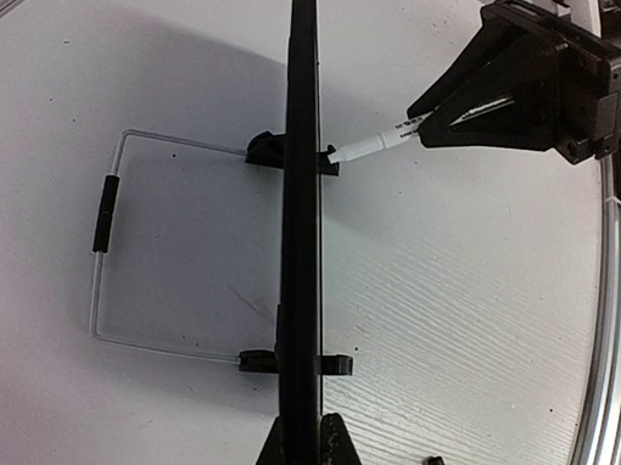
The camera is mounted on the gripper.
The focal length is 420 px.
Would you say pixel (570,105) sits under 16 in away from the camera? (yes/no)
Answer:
Yes
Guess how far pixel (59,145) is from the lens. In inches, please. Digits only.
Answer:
11.0
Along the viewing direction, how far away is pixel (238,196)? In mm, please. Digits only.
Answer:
305
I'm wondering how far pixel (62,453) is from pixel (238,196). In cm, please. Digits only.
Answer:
22.0
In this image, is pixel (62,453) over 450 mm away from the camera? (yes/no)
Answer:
No
